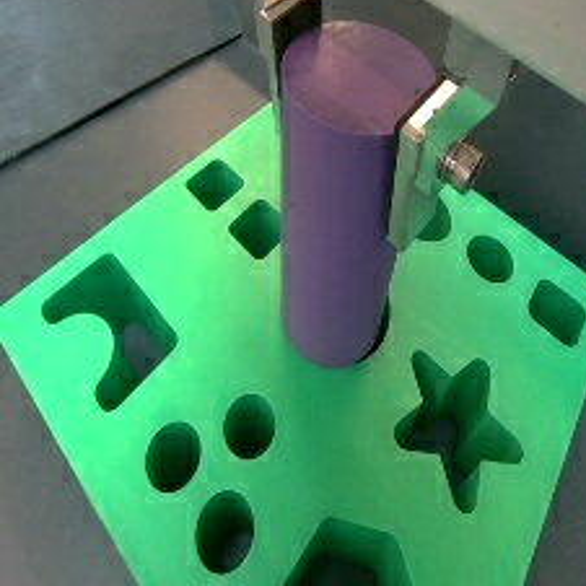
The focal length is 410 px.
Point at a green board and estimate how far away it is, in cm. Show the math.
Pixel: (195, 291)
Edges: (30, 288), (561, 465)
Size in the image = √((561 - 30)² + (465 - 288)²) = 560 px
Actual size ≈ 25.3 cm
Distance from the camera = focal length · actual size / size in the image = 410 · 25.3 / 560 = 18.5 cm
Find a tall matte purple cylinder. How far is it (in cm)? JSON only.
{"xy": [346, 86], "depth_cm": 12.3}
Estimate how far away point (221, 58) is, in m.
0.398
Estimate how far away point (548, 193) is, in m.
0.272
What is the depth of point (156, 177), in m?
0.310
